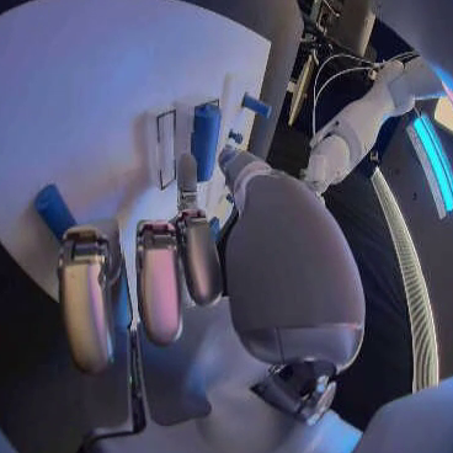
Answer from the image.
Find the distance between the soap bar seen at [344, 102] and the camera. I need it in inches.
The camera can't see the soap bar from here.

